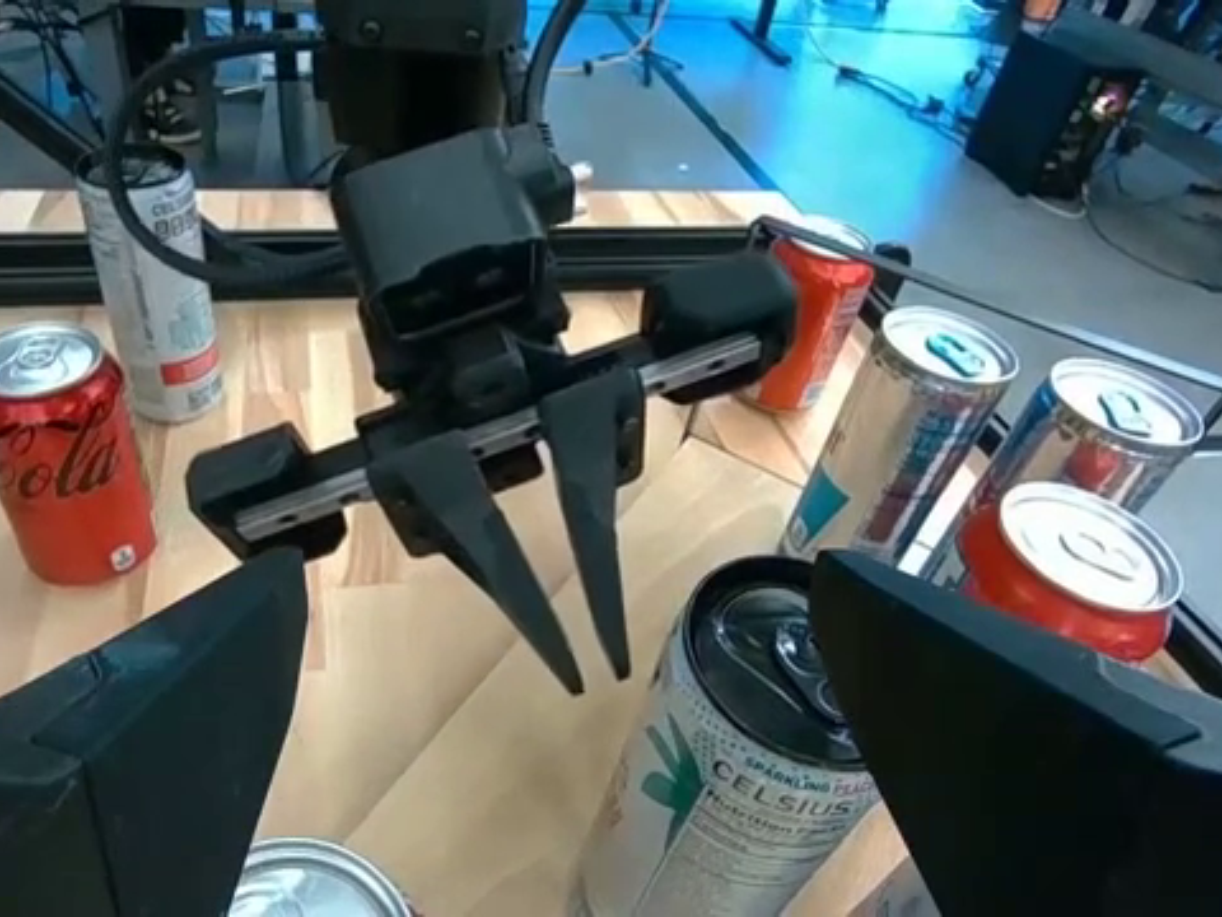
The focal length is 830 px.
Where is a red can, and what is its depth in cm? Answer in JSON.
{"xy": [44, 408], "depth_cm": 34.0}
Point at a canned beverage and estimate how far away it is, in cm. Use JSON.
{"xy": [1057, 559], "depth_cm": 25.7}
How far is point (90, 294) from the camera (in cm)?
60.3
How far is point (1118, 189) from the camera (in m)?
2.998
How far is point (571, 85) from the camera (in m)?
3.496
